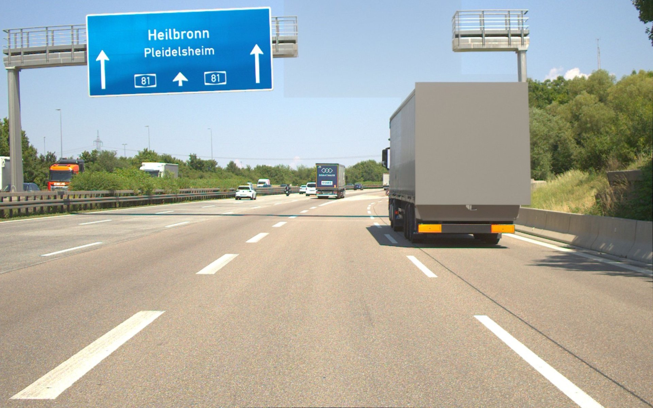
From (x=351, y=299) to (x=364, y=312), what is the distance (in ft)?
5.30

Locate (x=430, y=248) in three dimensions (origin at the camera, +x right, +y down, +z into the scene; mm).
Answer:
(2554, 1175, 28155)

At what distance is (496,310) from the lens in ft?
47.6

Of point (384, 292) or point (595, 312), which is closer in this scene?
point (595, 312)

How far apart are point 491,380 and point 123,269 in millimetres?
12392

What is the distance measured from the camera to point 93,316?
45.0 ft

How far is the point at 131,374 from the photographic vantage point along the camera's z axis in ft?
30.9

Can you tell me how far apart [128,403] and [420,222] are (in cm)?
2445

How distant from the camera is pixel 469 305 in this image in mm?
15057

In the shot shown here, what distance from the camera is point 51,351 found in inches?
420

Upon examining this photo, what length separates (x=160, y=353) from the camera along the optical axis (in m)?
10.6

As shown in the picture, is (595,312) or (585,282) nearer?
(595,312)

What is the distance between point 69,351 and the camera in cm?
1073

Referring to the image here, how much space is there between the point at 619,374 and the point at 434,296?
22.5ft

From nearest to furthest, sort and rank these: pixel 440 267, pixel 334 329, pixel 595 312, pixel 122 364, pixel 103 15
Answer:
pixel 122 364 → pixel 334 329 → pixel 595 312 → pixel 440 267 → pixel 103 15

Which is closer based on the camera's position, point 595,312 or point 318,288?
point 595,312

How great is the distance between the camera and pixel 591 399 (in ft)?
27.9

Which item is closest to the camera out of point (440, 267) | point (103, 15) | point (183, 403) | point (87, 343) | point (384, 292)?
point (183, 403)

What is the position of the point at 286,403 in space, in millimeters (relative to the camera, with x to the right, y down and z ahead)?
(-269, 1430, 8250)

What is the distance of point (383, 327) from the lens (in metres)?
12.7

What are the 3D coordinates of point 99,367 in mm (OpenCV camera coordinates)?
(-1897, 1406, 9840)

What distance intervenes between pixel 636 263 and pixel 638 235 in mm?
2245

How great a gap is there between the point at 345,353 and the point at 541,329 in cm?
293
